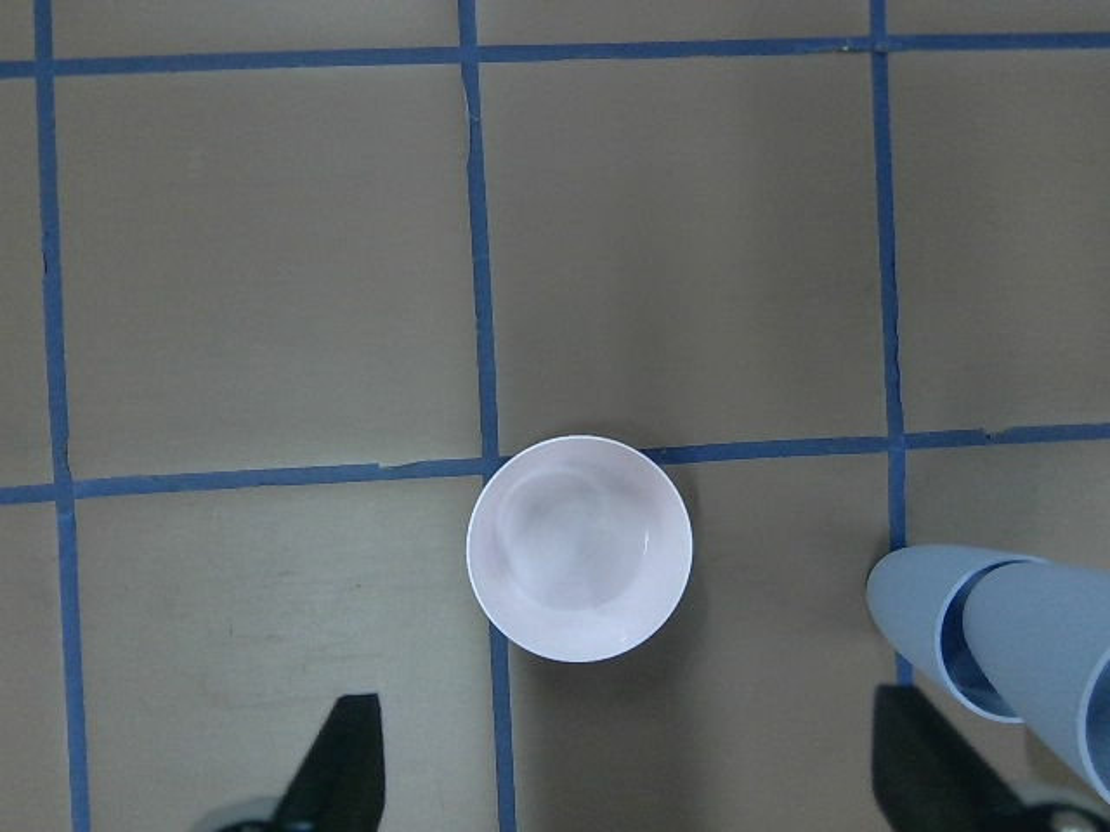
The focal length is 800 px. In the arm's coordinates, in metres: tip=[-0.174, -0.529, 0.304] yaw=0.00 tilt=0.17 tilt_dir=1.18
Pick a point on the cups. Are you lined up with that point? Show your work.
Cups: pixel (989, 633)
Going straight down, the gripper lands at: (552, 543)
Offset right in the image ≈ 0.188 m
Offset up in the image ≈ -0.033 m
Image right, in the arm's axes = (cos(yaw), sin(yaw)) = (cos(0.00), sin(0.00)) = (1.000, 0.000)
Image up, in the arm's axes = (-sin(yaw), cos(yaw)) = (0.000, 1.000)
Move = offset right × image right + offset up × image up = 0.188 × (1.000, 0.000) + (-0.033) × (0.000, 1.000) = (0.188, -0.033) m
New position = tip + move = (-0.174, -0.529) + (0.188, -0.033) = (0.014, -0.562) m
Length of the move = √(0.188² + (-0.033)²) = 0.191 m
Lined up (within 0.02 m)? 0.191 ≥ 0.02, so no
